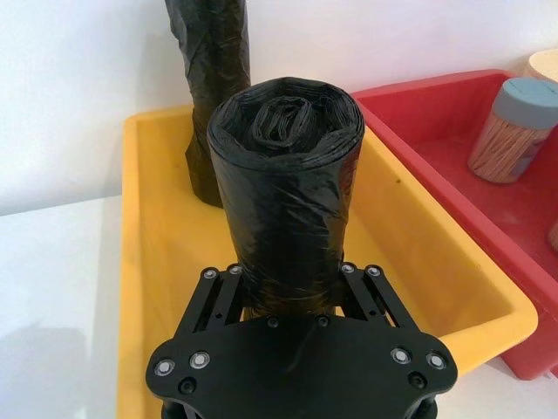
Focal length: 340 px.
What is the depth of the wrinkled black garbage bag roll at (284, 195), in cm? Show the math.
Actual size ≈ 4.0 cm
Endpoints: (222, 199), (350, 192)
Apparent size = √((350 − 222)² + (199 − 192)²) = 128 px
Distance from the camera = focal length × actual size ÷ apparent size = 340 × 4.0 ÷ 128 = 10.6 cm
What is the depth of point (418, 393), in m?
0.091
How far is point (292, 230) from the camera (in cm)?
10.4
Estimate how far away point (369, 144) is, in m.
0.256
